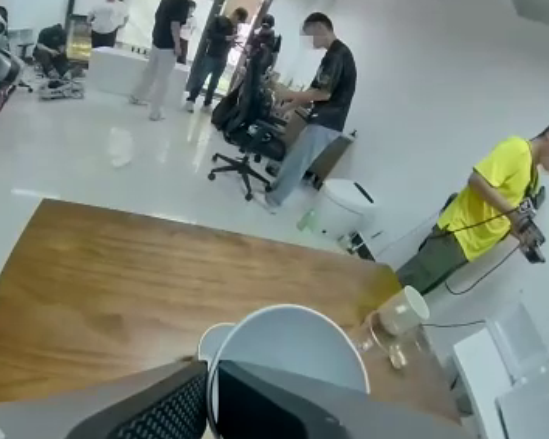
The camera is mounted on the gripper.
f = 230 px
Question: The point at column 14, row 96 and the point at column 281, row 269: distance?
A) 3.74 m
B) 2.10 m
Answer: A

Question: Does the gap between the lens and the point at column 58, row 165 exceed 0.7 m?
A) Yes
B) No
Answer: A

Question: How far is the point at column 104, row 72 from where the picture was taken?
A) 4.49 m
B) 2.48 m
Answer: B

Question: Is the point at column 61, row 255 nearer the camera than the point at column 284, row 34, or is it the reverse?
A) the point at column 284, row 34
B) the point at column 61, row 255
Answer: B

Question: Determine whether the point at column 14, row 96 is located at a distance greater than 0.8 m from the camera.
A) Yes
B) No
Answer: A

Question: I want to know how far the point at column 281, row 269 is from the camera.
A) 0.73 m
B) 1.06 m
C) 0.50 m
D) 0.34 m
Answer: C

